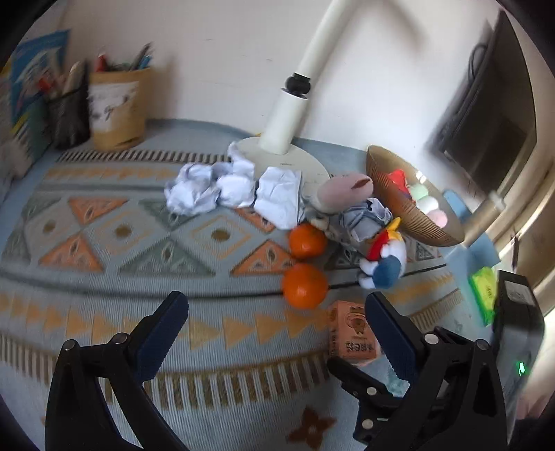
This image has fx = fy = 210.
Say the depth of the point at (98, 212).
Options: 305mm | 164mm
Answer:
164mm
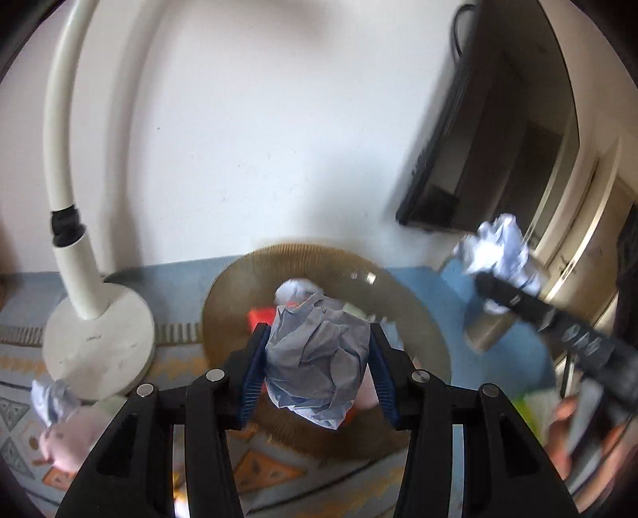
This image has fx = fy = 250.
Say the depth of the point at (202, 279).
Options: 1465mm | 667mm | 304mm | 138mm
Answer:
304mm
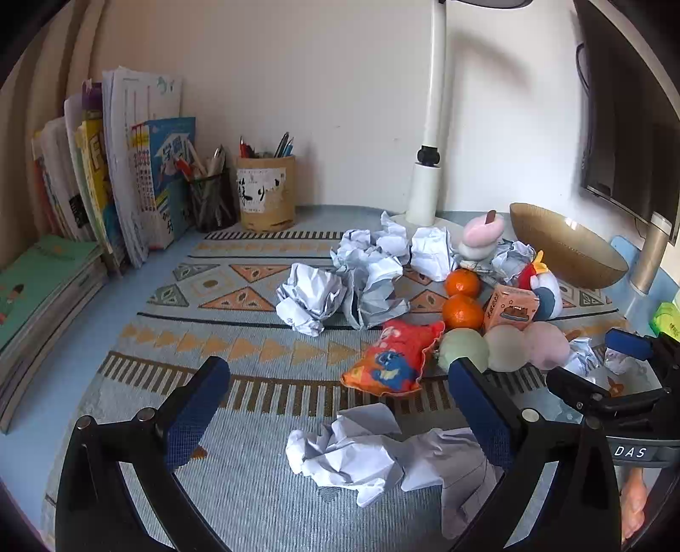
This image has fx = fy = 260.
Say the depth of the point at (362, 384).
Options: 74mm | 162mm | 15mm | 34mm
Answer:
162mm
